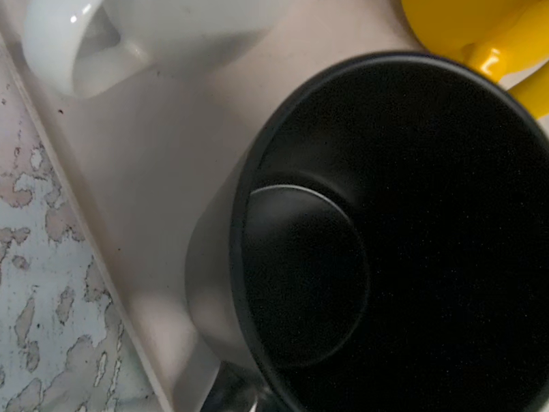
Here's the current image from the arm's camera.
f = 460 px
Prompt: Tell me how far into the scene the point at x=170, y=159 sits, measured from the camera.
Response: About 18.4 cm

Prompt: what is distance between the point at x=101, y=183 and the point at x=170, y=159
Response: About 2.9 cm

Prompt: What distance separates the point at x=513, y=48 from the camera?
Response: About 18.9 cm

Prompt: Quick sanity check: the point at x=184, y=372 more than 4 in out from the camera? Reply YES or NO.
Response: YES

